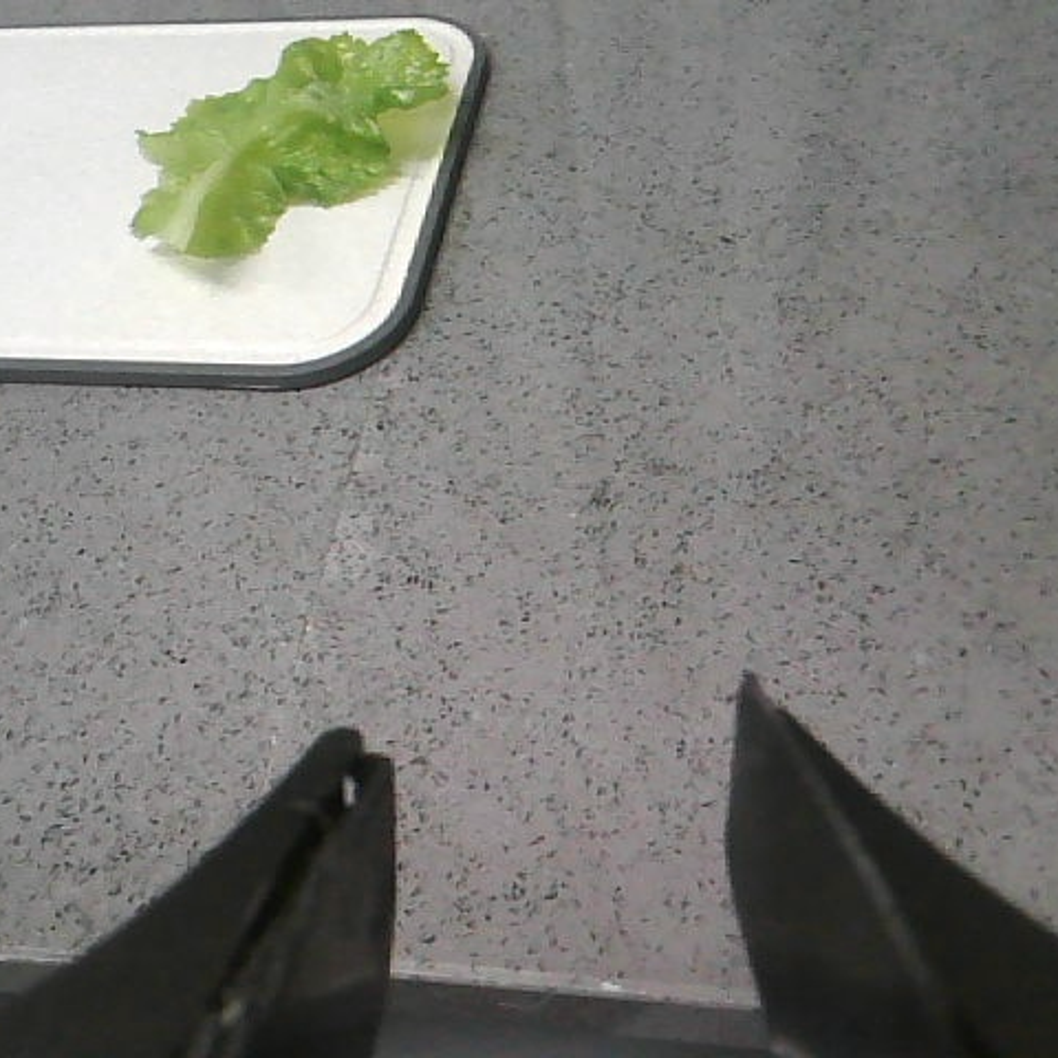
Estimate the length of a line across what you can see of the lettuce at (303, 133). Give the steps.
True span ≈ 14.7 cm
Endpoints: (135, 230), (440, 56)
Apparent span = sqrt((440 - 135)^2 + (230 - 56)^2) = 351 px
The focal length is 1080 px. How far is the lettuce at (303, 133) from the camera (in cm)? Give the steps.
Distance = focal length * true span / apparent span = 1080 * 14.7 / 351 = 45.2 cm
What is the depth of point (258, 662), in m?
0.317
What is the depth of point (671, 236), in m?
0.418
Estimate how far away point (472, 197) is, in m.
0.447
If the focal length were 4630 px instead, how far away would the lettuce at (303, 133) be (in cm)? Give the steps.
Distance = focal length * true span / apparent span = 4630 * 14.7 / 351 = 193.9 cm
